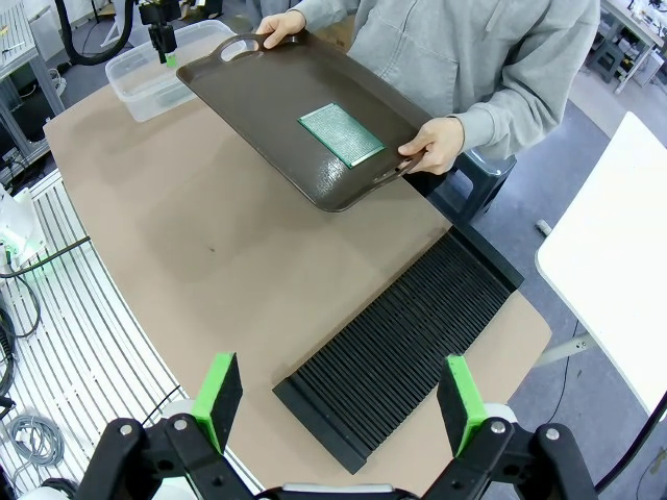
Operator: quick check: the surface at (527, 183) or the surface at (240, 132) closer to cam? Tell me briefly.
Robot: That would be the surface at (240, 132).
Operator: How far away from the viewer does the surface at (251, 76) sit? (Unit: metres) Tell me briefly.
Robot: Around 0.639 m.
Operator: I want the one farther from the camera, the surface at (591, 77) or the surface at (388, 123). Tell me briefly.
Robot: It's the surface at (591, 77).
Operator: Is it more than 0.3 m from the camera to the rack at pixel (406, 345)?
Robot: yes
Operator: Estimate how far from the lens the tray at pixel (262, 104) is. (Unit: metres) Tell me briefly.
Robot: It's roughly 0.608 m from the lens.
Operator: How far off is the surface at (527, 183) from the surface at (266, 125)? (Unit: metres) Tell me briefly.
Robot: The distance is about 1.900 m.
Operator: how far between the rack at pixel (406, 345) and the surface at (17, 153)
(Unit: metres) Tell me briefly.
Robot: About 2.065 m, straight-line.
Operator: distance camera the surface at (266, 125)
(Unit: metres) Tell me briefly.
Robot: Looks like 0.587 m.
